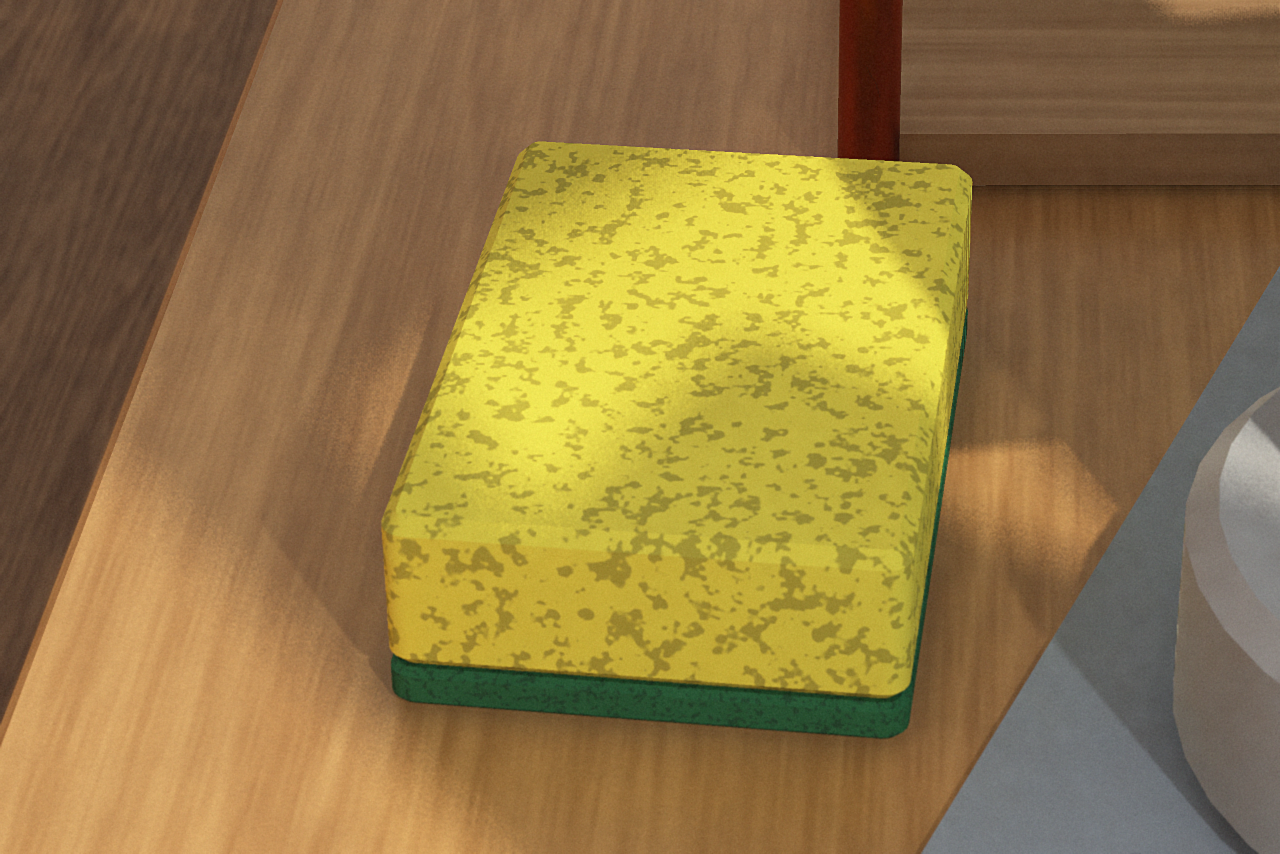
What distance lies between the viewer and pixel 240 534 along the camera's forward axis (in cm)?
53.6

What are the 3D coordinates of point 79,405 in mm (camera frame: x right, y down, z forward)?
(-289, -11, 1909)

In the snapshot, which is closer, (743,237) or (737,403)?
(737,403)

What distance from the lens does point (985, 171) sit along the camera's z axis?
616 millimetres

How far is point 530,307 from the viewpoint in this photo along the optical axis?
53.0cm

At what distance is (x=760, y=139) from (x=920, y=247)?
0.318 feet

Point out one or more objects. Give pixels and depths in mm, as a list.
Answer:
- sponge (688, 443): 499 mm

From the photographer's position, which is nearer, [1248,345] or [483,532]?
[483,532]

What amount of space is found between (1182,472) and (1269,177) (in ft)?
0.295

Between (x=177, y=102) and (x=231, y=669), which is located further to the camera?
(x=177, y=102)

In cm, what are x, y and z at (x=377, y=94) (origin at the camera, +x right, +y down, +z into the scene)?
(-4.6, -5.9, 65.1)

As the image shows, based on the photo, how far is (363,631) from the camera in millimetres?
515

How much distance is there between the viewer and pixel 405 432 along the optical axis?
1.830ft

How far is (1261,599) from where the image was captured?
1.494ft

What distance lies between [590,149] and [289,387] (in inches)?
2.33

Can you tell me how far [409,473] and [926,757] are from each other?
0.257 ft

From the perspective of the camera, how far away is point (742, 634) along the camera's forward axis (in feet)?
1.591

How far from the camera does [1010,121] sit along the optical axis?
0.615 meters
